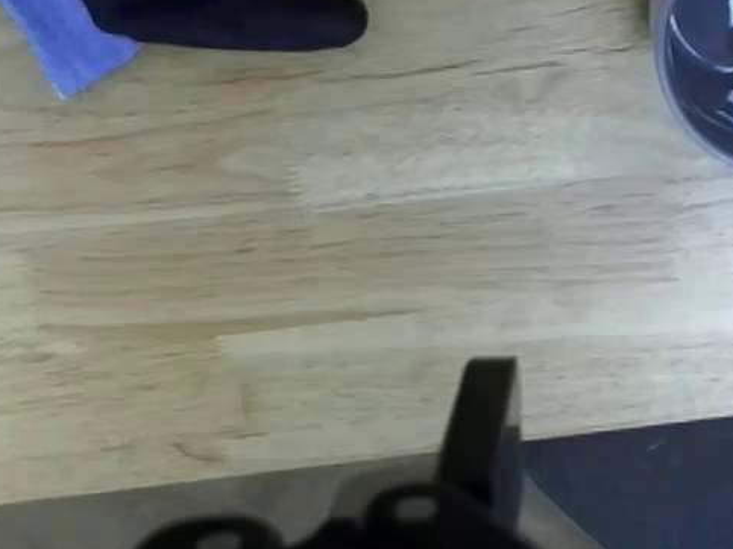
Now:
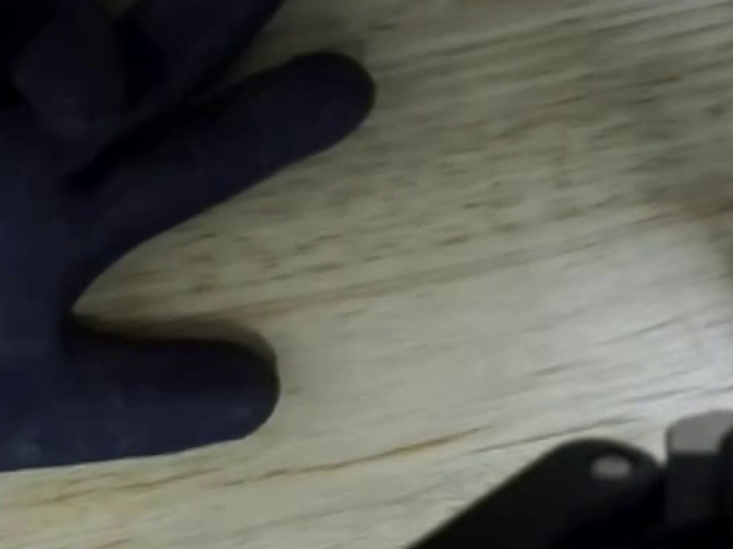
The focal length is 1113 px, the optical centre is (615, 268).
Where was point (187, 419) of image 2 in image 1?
[317, 30]
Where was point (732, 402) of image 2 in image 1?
[619, 59]
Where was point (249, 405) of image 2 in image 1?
[351, 29]
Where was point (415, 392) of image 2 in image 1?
[441, 35]
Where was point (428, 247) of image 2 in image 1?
out of view
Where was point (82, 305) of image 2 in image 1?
out of view
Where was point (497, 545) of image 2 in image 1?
on the gripper
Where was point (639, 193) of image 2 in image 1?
out of view
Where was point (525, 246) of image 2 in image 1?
out of view
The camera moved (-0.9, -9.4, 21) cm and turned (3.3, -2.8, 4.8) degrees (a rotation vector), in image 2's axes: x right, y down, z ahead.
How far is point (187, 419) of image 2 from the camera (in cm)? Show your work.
Same point in image 1: (317, 30)
Lens distortion: small
Without the rotation = (317, 30) rotated by (-3.3, 2.8, -4.8) degrees = (361, 122)
Disparity in y = 122 - 419 = -297 px
Pixels from centre = 122 - 268 = -146 px
Depth = (focal length * move down - pixels from centre * move ahead) / disparity = (1113 * (-9.4) - (-146) * 21) / (-297) = (-10462.2 - (-3066)) / (-297) = -7396.2 / (-297) = 24.9 cm
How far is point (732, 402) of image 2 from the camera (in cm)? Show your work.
Same point in image 1: (619, 59)
Lens distortion: small
Without the rotation = (619, 59) rotated by (-3.3, 2.8, -4.8) degrees = (658, 123)
Disparity in y = 123 - 402 = -279 px
Pixels from centre = 123 - 268 = -145 px
Depth = (focal length * move down - pixels from centre * move ahead) / disparity = (1113 * (-9.4) - (-145) * 21) / (-279) = (-10462.2 - (-3045)) / (-279) = -7417.2 / (-279) = 26.6 cm
